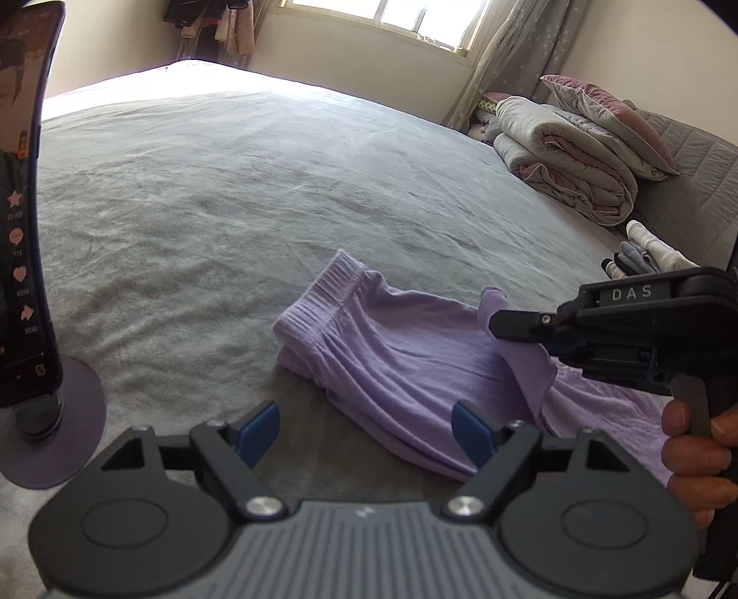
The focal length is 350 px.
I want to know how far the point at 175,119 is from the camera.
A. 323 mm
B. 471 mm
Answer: B.
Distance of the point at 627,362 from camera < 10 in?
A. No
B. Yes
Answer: B.
